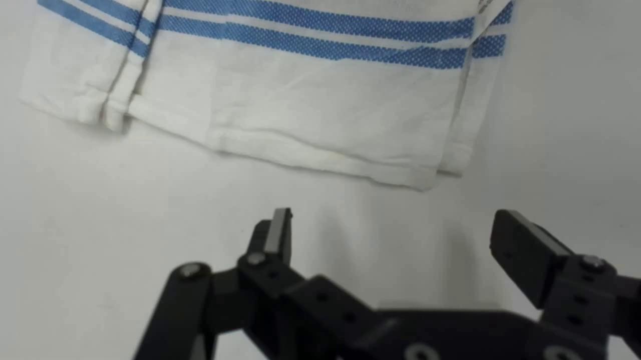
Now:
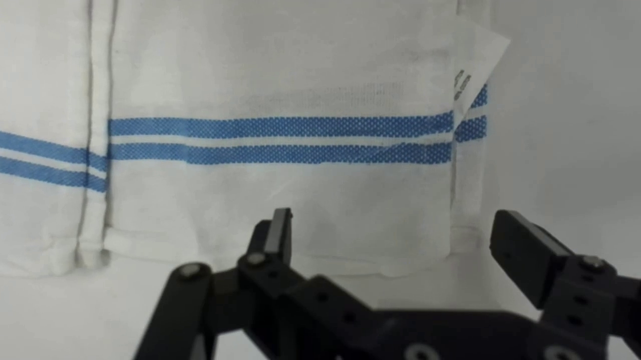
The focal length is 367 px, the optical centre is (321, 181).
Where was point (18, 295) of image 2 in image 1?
[40, 152]
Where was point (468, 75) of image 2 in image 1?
out of view
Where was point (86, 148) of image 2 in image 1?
[140, 11]
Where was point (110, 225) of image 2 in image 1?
[138, 92]
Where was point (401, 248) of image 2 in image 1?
[396, 155]
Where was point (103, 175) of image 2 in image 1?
[147, 40]
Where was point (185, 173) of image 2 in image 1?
[218, 51]
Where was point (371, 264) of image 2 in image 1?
[364, 168]
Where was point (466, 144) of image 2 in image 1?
[481, 61]
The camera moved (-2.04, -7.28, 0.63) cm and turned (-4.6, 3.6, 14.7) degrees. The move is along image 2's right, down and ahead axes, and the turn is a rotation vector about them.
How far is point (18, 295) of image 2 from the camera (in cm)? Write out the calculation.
Same point in image 1: (40, 152)
Lens distortion: small
Without the rotation = (40, 152) rotated by (4.6, -3.6, -14.7) degrees = (-1, 200)
Disparity in y = 200 - 295 = -95 px
Pixels from centre = 200 - 181 = 19 px
Depth = (focal length * move down - pixels from centre * move ahead) / disparity = (367 * (-7.28) - 19 * 0.63) / (-95) = (-2671.76 - 11.97) / (-95) = -2683.73 / (-95) = 28.2 cm
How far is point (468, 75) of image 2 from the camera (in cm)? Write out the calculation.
Same point in image 1: out of view, so can't triangulate
Depth ~ 16.1 cm
